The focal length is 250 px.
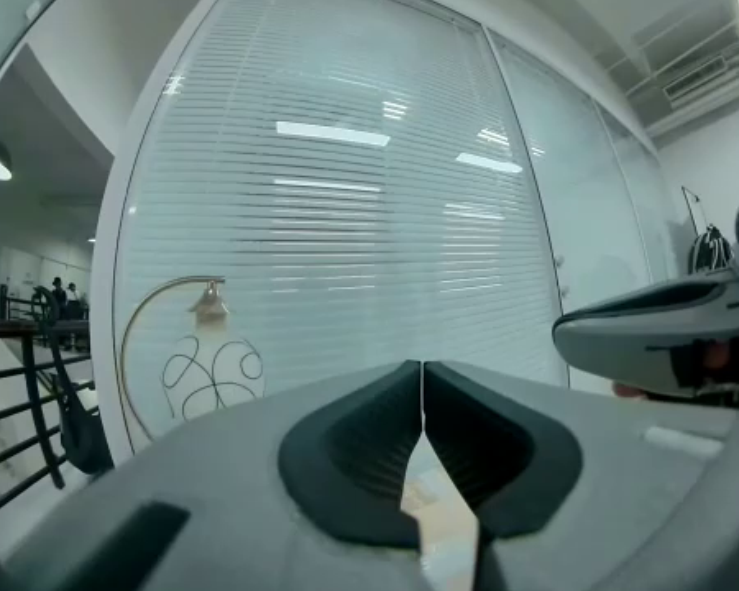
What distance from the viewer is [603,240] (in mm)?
797

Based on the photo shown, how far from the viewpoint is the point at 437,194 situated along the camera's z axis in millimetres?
574

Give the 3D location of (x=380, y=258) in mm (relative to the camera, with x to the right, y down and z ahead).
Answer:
(22, -78, 527)

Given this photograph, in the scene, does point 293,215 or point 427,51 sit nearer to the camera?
point 293,215

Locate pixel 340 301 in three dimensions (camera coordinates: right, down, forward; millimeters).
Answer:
(-57, 12, 500)

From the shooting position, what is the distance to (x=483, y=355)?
584mm

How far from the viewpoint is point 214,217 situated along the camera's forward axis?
437 mm

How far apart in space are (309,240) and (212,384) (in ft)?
1.024

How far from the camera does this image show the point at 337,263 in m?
0.502

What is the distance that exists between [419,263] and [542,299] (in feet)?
1.456

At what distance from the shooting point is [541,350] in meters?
0.643

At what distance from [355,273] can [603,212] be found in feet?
4.072

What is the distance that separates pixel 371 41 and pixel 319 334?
2.871 feet

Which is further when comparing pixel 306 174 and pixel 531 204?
pixel 531 204

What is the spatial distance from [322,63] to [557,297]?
101.8 cm

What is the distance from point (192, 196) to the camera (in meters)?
0.423

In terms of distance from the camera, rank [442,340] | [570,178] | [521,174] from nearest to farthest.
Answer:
[442,340] → [521,174] → [570,178]

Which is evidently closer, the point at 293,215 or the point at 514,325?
the point at 293,215

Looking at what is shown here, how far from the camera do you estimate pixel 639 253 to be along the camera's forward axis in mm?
935

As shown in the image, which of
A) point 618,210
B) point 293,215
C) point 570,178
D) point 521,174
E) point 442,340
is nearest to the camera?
point 293,215

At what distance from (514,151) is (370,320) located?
2.499ft

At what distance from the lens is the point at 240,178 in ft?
1.478

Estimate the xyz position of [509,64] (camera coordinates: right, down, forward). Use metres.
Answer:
(0.635, -1.088, 0.729)
